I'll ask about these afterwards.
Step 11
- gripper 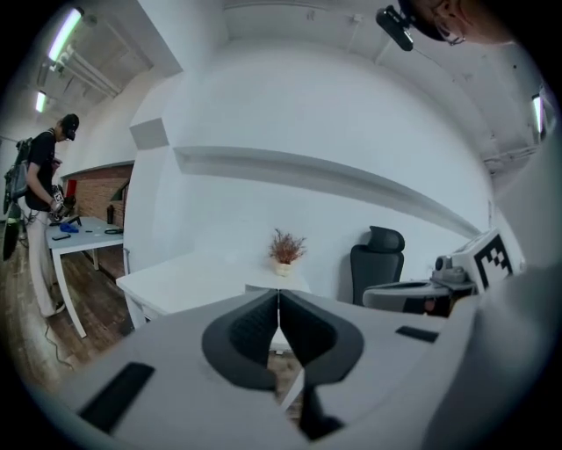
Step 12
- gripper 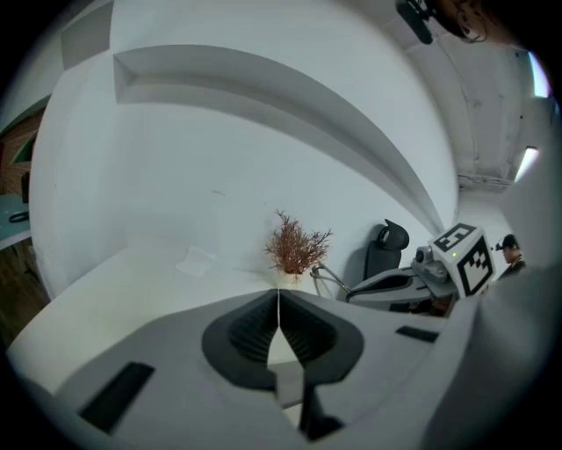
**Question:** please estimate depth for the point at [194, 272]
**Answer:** 40.3 centimeters

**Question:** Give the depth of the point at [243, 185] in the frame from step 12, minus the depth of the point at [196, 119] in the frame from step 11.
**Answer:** -25.2 centimeters

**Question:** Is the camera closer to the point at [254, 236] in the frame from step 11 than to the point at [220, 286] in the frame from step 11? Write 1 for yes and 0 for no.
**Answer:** 0

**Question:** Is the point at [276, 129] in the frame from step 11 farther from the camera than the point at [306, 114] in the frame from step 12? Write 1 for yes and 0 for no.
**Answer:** 1

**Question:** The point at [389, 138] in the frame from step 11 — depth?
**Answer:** 73.0 centimeters

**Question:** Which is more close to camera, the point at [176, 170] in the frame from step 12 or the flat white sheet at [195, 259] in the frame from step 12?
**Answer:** the point at [176, 170] in the frame from step 12

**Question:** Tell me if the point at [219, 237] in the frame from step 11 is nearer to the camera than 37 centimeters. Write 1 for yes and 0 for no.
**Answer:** 0

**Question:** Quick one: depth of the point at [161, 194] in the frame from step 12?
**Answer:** 37.2 centimeters

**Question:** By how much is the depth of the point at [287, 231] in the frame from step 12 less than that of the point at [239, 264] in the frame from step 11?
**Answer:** 36.1 centimeters

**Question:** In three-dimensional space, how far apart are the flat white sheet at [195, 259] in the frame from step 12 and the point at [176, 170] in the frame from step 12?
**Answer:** 33.5 centimeters

